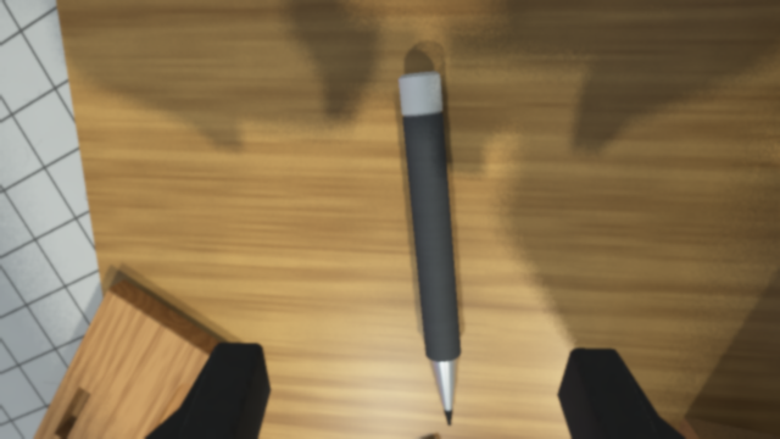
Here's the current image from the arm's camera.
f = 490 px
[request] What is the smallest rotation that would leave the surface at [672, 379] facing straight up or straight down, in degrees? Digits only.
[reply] 0
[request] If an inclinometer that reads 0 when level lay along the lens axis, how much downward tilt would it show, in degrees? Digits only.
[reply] 73
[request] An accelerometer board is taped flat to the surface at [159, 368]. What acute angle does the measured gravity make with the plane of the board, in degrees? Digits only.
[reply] 90
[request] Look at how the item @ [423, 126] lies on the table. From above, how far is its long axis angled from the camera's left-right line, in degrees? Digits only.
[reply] 84
